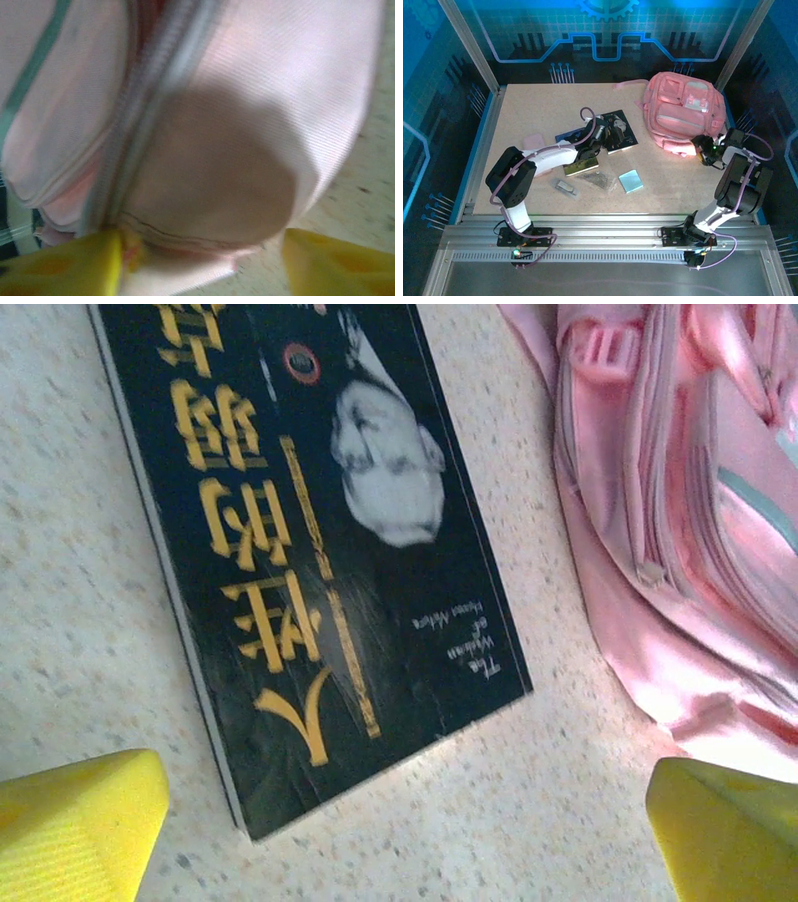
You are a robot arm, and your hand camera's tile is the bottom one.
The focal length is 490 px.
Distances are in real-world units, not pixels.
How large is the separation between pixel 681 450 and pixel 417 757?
219mm

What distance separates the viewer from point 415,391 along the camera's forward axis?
0.756ft

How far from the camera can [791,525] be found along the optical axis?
0.926 feet

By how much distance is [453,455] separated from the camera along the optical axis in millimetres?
237

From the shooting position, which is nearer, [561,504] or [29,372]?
[29,372]

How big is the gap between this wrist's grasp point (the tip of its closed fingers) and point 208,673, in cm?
8.8

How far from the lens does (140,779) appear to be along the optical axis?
0.283 feet

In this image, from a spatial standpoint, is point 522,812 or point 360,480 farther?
point 522,812

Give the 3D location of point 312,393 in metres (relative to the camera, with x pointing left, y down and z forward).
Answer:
(0.035, -0.085, 0.198)

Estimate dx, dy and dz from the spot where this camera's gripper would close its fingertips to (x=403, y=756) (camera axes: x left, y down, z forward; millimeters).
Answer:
(0, 26, 96)

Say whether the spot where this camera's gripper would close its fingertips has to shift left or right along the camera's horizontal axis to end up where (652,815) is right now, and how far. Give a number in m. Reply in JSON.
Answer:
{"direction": "right", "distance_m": 0.048}

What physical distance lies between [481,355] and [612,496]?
112 millimetres

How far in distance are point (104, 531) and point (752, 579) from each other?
0.304 m

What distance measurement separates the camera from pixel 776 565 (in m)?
0.275

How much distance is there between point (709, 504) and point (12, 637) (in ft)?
1.014

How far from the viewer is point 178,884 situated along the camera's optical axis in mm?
156

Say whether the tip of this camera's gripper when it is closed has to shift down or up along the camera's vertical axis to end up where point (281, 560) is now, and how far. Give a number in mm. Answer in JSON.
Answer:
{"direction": "up", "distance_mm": 50}

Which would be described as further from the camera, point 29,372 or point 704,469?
point 704,469

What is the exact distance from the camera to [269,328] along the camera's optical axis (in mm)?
193

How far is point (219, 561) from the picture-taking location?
16.2 cm

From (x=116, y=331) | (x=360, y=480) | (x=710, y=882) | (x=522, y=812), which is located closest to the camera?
(x=710, y=882)

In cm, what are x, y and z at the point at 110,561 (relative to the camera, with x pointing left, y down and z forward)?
(9.8, -1.4, 16.3)

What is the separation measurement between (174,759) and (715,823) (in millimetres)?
154

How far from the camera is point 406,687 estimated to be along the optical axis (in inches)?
7.68

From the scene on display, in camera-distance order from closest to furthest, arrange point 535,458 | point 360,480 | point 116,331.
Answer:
point 116,331
point 360,480
point 535,458

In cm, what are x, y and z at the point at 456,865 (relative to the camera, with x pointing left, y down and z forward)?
(-2.5, 11.5, 21.1)

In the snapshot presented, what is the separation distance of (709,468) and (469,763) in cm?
20.2
